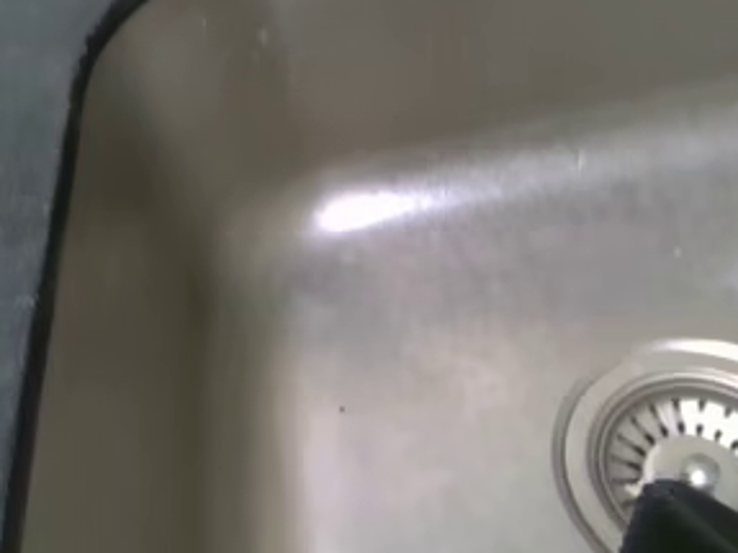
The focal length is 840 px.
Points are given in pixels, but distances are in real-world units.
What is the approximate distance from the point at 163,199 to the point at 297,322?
0.378 ft

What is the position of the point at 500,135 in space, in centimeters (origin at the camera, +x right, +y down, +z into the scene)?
(7.1, -7.9, 48.4)

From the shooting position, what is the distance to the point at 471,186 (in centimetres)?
49.4

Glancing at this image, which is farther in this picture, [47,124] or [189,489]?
[189,489]

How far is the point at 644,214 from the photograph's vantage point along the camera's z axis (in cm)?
48.0

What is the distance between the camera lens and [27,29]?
34.7 cm

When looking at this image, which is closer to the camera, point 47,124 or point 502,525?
point 47,124

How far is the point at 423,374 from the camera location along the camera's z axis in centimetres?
44.6

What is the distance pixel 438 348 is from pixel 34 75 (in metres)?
0.244

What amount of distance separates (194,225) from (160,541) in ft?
0.545

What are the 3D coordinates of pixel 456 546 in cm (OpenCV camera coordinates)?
(3.7, 12.0, 40.0)

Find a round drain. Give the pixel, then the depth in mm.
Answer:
(716,464), 417 mm

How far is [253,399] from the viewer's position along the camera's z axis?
1.432ft

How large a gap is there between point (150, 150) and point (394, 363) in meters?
0.170

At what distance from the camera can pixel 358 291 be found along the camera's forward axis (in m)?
0.474

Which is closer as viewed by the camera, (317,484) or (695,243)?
(317,484)

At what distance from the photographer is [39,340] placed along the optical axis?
0.250 metres

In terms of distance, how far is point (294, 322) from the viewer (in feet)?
1.533
